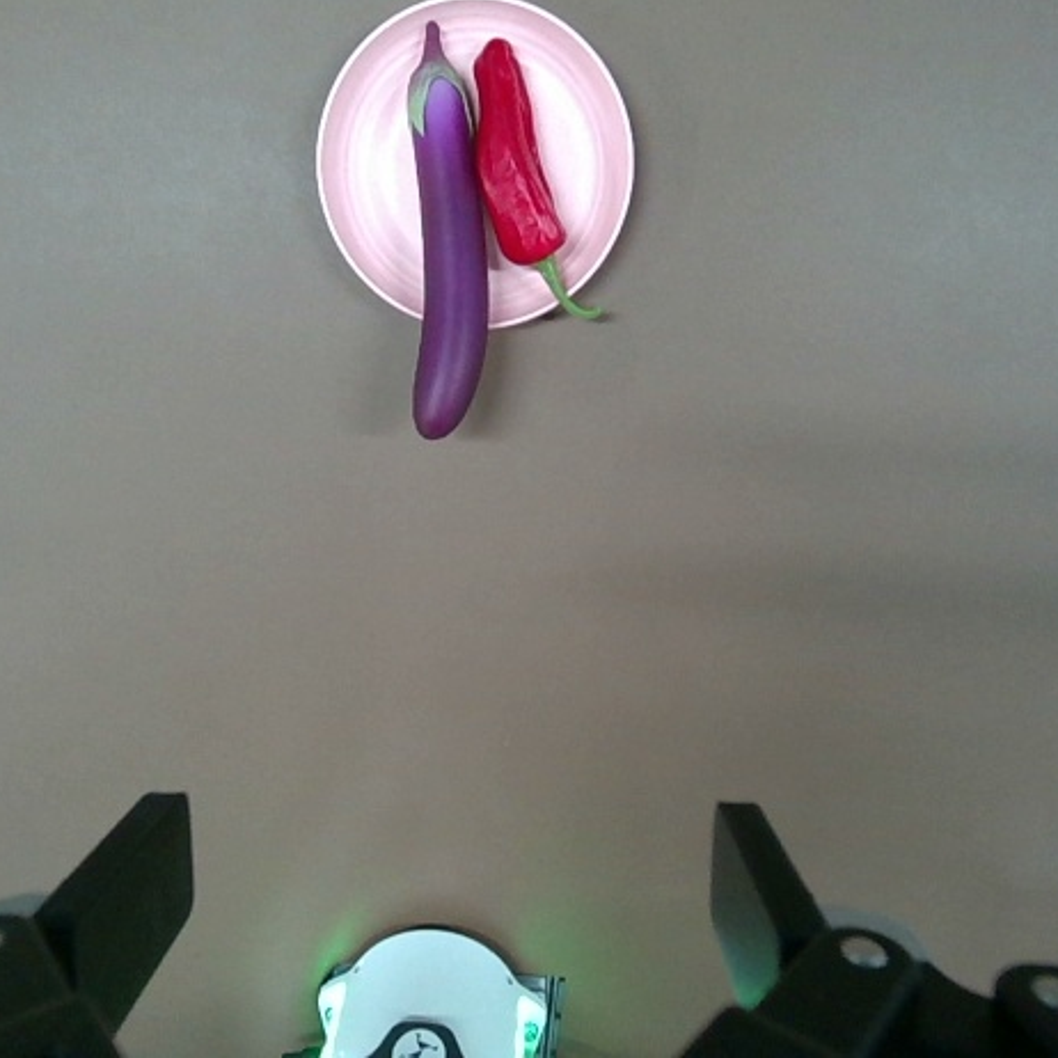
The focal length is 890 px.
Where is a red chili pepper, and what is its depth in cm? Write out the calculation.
Position in the image: (509, 163)
Opposite edges: (477, 57), (554, 297)
Span in the image = sqrt((554 - 477)^2 + (297 - 57)^2) = 252 px
Actual span ≈ 15.0 cm
Depth = focal length * actual span / span in the image = 890 * 15.0 / 252 = 53.0 cm
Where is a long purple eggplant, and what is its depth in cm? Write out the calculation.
Position in the image: (452, 319)
Opposite edges: (446, 58), (452, 429)
Span in the image = sqrt((452 - 446)^2 + (429 - 58)^2) = 371 px
Actual span ≈ 22.6 cm
Depth = focal length * actual span / span in the image = 890 * 22.6 / 371 = 54.2 cm
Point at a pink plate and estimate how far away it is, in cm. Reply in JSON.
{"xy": [585, 140], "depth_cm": 56.2}
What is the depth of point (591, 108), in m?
0.553
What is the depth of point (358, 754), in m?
0.686
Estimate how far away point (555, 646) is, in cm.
65.9
